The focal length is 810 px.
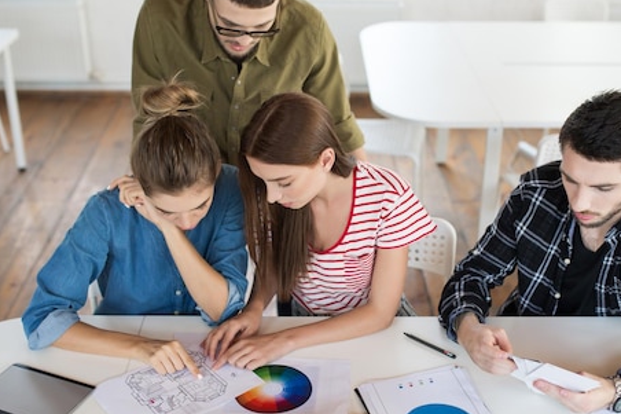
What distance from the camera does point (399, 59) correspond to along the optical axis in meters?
3.58

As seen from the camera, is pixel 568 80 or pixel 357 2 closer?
pixel 568 80

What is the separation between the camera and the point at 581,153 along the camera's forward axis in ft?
5.30

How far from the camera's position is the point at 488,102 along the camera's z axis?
3.16 meters

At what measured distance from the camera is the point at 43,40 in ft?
16.4

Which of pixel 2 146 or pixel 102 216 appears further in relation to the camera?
pixel 2 146

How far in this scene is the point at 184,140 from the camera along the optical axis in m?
1.67

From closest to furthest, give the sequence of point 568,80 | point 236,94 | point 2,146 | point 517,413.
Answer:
point 517,413, point 236,94, point 568,80, point 2,146

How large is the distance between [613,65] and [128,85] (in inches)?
120

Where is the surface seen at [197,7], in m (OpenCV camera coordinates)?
(-0.30, -0.53, 2.19)

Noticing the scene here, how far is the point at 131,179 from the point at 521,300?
0.97m

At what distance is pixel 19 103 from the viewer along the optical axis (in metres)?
5.15

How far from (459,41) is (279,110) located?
7.83 feet

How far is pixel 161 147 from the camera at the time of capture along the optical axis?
165 centimetres

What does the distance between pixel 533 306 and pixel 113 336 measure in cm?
99

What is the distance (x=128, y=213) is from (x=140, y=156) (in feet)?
0.63

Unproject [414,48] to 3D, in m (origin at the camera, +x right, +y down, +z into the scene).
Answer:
(0.48, -0.73, 3.74)

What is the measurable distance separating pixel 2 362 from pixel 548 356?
1.14m

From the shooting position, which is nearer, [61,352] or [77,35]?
[61,352]

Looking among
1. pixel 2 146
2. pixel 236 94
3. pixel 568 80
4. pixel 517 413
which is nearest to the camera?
pixel 517 413

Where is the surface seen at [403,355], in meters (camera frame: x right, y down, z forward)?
(0.20, 0.32, 1.72)

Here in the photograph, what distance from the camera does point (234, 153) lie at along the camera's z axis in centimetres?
227

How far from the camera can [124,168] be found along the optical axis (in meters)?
4.34
